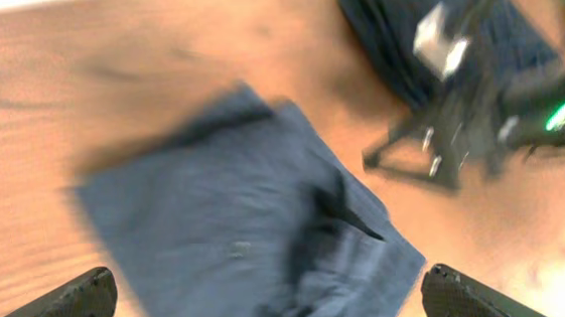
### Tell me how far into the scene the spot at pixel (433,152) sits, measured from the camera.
24.3 cm.

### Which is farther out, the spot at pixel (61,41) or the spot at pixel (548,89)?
The spot at pixel (61,41).

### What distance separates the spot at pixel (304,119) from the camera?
40.8 cm.

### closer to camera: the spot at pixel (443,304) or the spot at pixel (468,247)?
The spot at pixel (443,304).

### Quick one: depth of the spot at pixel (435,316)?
9.0 cm.

